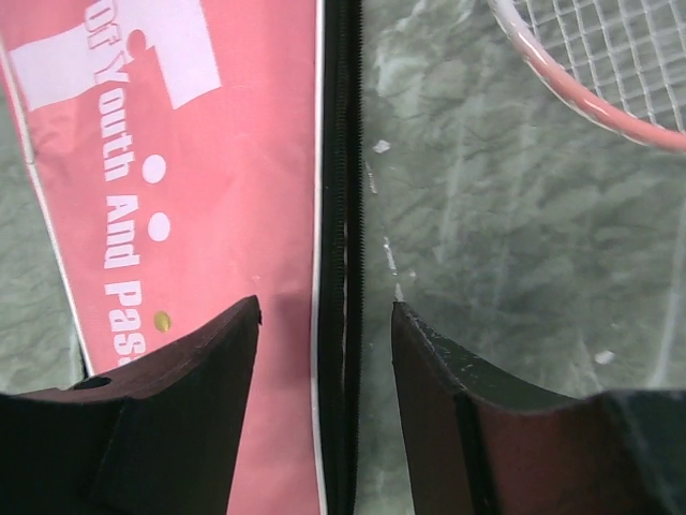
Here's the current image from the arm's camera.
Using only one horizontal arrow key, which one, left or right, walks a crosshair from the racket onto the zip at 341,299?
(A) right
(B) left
(B)
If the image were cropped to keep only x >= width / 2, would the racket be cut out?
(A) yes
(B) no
(B)
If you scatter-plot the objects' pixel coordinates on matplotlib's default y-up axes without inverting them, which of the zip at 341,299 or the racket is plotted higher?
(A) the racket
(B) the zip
(B)
